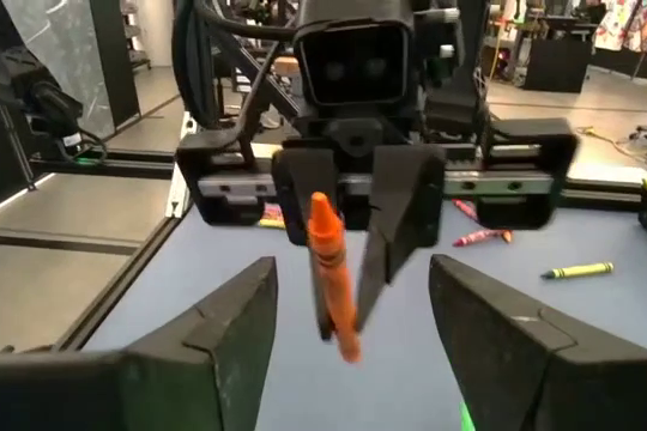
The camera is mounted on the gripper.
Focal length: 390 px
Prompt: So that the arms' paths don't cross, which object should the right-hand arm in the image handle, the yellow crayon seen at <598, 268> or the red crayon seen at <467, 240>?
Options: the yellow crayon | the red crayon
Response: the yellow crayon

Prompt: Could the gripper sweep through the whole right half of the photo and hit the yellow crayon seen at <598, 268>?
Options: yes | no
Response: yes

